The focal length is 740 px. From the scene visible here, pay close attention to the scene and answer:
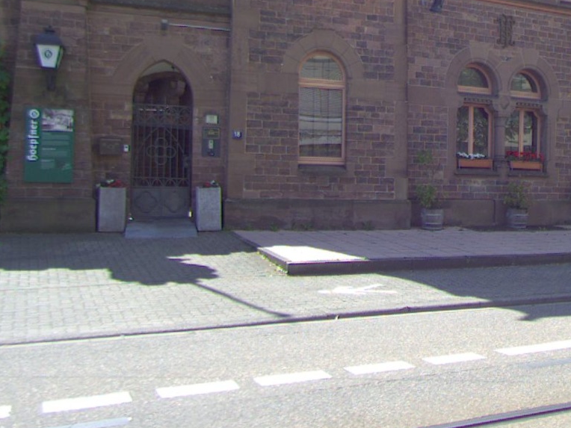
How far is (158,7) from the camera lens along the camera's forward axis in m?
14.7

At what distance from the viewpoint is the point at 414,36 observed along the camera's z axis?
15768mm

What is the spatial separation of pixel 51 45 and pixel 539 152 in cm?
1057

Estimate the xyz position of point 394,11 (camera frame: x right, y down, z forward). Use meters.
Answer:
(2.25, -4.09, 15.23)

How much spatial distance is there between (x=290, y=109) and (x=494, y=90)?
4958 millimetres

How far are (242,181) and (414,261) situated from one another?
450cm

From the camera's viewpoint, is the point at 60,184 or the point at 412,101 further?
the point at 412,101

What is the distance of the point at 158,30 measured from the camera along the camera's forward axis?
1468 centimetres

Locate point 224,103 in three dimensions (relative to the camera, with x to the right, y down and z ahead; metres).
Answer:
(-1.11, -2.03, 14.62)

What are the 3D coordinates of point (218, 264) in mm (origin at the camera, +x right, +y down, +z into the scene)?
(-887, 686, 10986)

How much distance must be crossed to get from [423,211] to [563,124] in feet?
15.7

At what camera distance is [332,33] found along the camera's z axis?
49.1ft

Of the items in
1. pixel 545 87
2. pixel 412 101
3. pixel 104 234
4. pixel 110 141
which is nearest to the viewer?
pixel 104 234

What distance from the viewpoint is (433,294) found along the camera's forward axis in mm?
8904

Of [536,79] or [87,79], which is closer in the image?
[87,79]

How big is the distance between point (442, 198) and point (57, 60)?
7.96m

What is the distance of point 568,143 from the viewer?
56.3 feet

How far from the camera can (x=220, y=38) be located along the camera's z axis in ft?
48.9

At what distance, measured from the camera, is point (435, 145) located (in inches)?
632

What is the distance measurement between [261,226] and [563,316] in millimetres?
7664

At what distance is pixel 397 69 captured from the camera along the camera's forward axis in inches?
603

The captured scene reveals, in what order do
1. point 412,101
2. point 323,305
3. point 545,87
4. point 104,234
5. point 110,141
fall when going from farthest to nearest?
point 545,87, point 412,101, point 110,141, point 104,234, point 323,305
